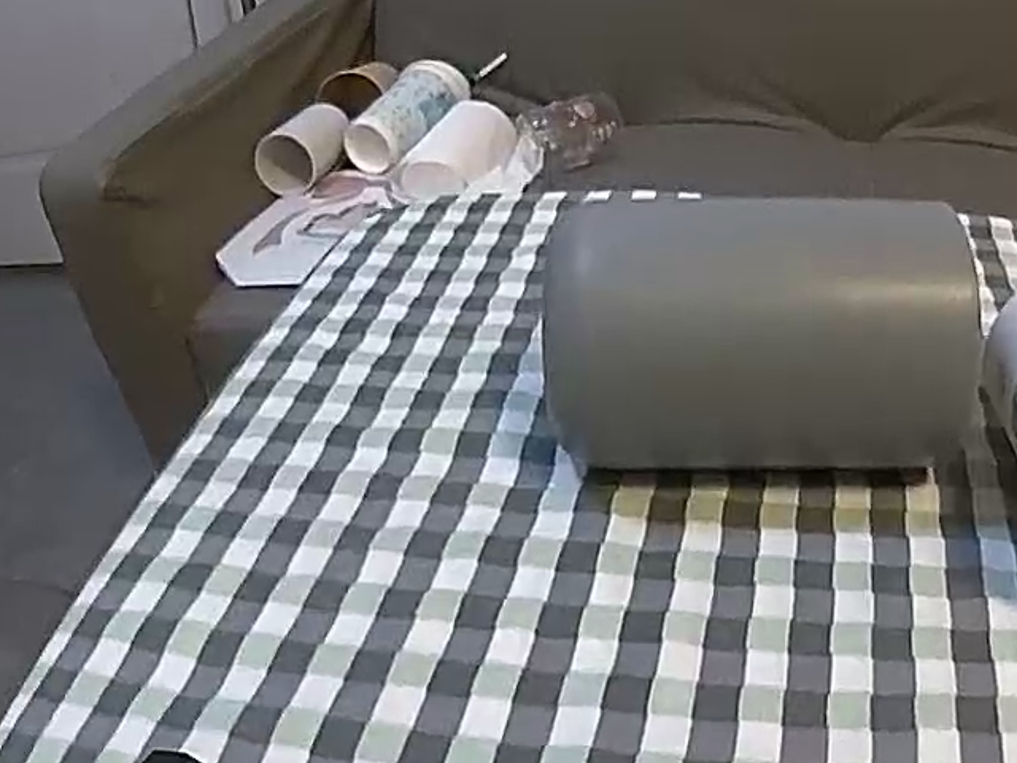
**Dragging both straight at the camera, does the grey cylinder @ (x=707, y=334) reach it before the white cup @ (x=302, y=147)?**
yes

**Suppose you stand behind the camera facing the same way. Which shoulder, left or right, is the white cup farther from?**
right

**After turning the printed photo 180 degrees, which side of the white cup is the grey cylinder @ (x=707, y=334) on, left or right?**
left

**Someone says the grey cylinder @ (x=707, y=334) is farther from the camera than the white cup. Are they right?**
no

